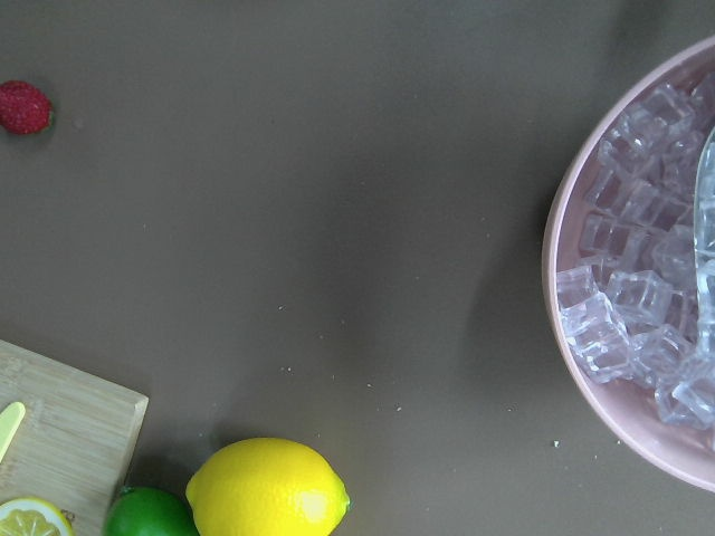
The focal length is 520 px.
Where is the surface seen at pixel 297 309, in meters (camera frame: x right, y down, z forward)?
(-0.039, 0.028, 0.328)

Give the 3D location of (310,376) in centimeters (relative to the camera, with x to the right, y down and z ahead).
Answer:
(-3.1, 7.1, 33.1)

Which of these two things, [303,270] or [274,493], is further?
[303,270]

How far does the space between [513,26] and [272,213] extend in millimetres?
182

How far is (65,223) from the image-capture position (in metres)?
0.335

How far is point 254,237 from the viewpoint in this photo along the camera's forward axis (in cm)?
32.6

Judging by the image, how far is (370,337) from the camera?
32.6cm

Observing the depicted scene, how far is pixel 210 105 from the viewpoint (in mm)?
321

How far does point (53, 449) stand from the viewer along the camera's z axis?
33.0cm

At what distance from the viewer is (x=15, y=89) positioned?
0.305m

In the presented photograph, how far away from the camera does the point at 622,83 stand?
30.1 centimetres

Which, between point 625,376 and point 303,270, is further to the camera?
point 303,270

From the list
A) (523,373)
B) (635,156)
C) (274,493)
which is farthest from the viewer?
(523,373)

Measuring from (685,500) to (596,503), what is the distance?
0.054m

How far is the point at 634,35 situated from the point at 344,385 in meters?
0.271

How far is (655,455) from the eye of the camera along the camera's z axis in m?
0.223

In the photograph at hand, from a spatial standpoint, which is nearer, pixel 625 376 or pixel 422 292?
pixel 625 376

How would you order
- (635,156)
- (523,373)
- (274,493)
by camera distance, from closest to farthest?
(635,156), (274,493), (523,373)

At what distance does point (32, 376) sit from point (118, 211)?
119mm

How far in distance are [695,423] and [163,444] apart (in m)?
0.310

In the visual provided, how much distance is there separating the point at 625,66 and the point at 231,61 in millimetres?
234

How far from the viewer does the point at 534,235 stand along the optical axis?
31.2 cm

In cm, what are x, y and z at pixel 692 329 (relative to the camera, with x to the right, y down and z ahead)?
(16.0, 3.1, 24.7)
